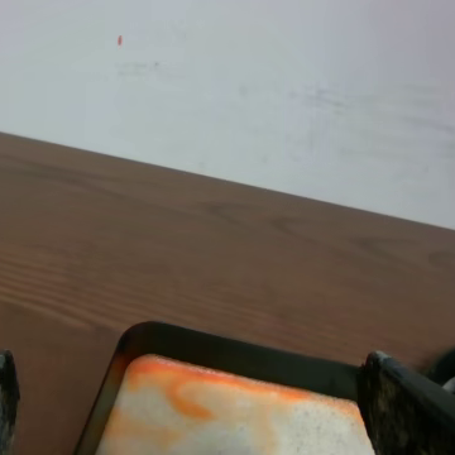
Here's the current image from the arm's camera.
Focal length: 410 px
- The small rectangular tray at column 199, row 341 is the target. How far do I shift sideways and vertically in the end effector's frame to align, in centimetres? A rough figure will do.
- The gripper should go 1 centimetre right and 14 centimetres down.
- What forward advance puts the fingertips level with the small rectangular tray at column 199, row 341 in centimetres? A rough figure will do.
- Roughly 16 centimetres ahead of the tips.
